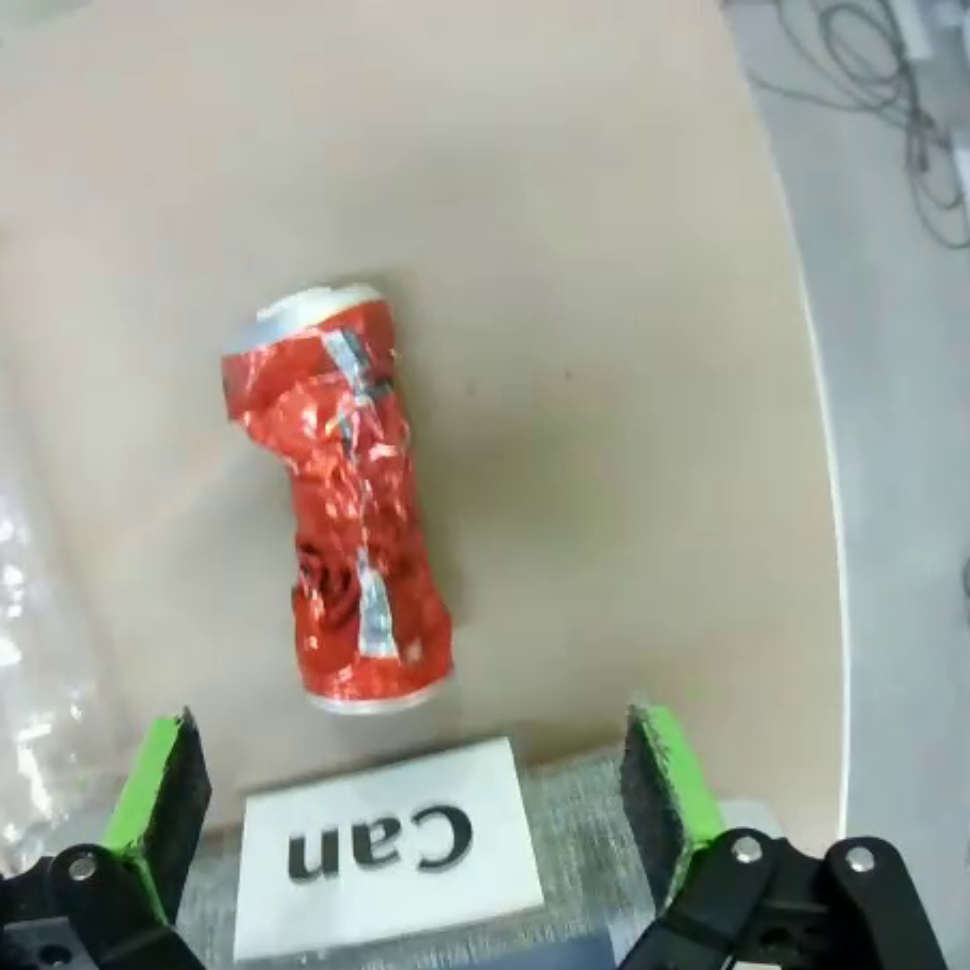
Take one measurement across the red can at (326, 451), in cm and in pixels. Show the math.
Actual size ≈ 12.7 cm
Edge pixels: (296, 295), (377, 711)
Apparent size = √((377 − 296)² + (711 − 295)²) = 424 px
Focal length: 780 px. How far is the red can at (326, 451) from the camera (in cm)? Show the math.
Depth = focal length × actual size ÷ apparent size = 780 × 12.7 ÷ 424 = 23.4 cm
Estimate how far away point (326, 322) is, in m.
0.21
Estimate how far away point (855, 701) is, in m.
1.24
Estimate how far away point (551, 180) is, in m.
0.24
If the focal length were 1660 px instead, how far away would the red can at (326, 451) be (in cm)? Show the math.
Depth = focal length × actual size ÷ apparent size = 1660 × 12.7 ÷ 424 = 49.7 cm
